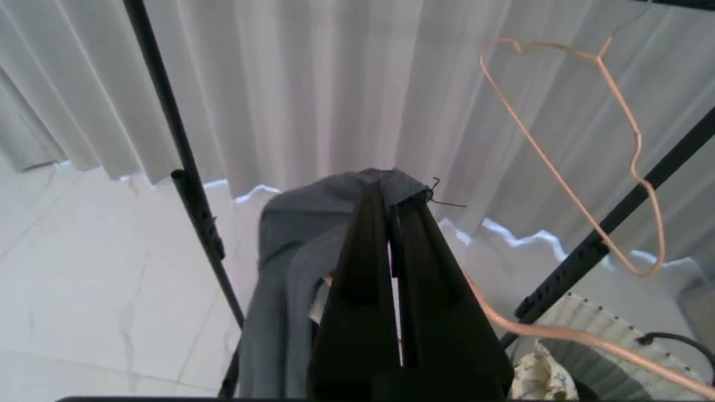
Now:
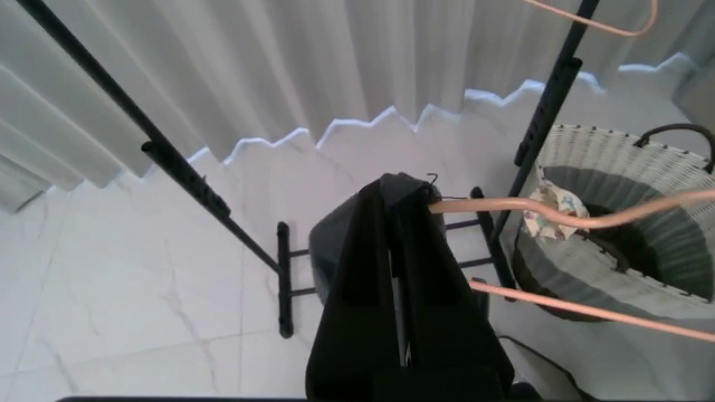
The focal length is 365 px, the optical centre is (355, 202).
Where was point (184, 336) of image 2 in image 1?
[119, 362]
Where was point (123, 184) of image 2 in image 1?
[133, 184]
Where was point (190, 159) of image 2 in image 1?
[207, 186]
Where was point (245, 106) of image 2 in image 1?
[277, 158]
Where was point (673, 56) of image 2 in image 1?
[684, 258]
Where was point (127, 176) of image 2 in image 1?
[141, 178]
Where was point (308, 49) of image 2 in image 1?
[355, 132]
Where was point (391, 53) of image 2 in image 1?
[428, 162]
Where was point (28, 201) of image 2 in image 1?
[38, 166]
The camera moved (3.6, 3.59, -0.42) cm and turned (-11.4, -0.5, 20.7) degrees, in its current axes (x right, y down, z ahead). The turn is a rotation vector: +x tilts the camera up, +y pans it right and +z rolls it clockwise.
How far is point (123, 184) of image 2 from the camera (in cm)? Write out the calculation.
In image 1: (133, 184)
Lens distortion: small
Without the rotation = (133, 184) rotated by (11.4, 0.5, -20.7) degrees = (131, 192)
Parallax in x = 131 - 123 = 8 px, too small to triangulate
Estimated depth: about 152.4 cm
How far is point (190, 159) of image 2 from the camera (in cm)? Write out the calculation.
In image 1: (207, 186)
Lens distortion: small
Without the rotation = (207, 186) rotated by (11.4, 0.5, -20.7) degrees = (199, 168)
Parallax in x = 199 - 190 = 9 px, too small to triangulate
Estimated depth: about 153.9 cm
